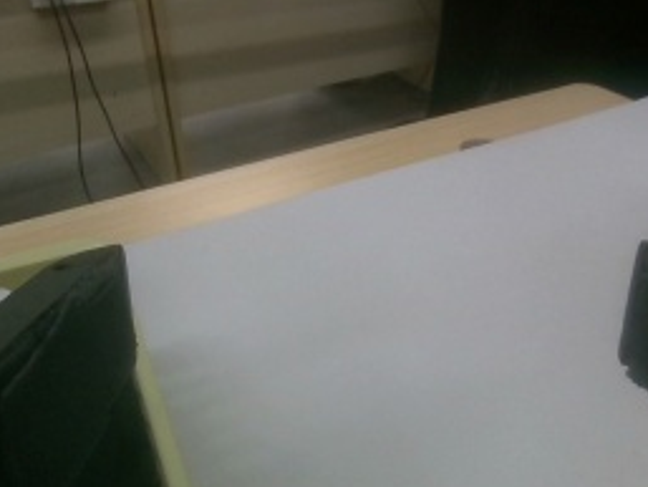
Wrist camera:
How far is point (223, 150) from me, looking through this camera? A rough figure will do.
6 ft
How far is point (127, 11) from me, looking through this camera? A rough figure will do.
4 ft
How far is point (240, 364) from me, looking through this camera? A rough figure will do.
1 ft
How far is point (195, 112) from me, looking through this camera? A rough figure will do.
5 ft
How far is point (165, 129) from me, looking through this camera? A rough figure will do.
5 ft
